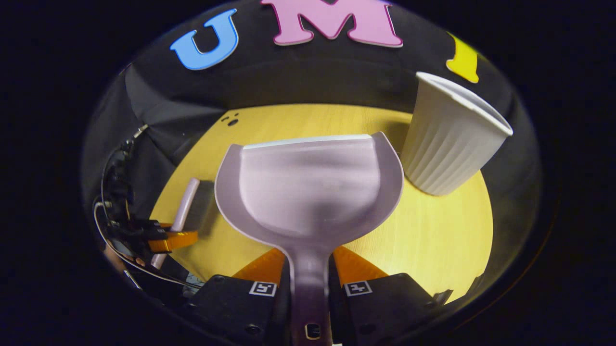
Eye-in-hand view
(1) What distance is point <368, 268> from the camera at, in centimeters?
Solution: 8.2 centimeters.
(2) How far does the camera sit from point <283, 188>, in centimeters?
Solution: 17.9 centimeters.
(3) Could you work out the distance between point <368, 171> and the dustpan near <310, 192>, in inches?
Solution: 2.9 inches.
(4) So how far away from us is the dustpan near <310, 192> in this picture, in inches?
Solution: 6.8 inches.
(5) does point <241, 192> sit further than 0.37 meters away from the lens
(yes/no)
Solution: No.
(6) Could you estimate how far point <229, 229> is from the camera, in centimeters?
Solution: 22.4 centimeters.
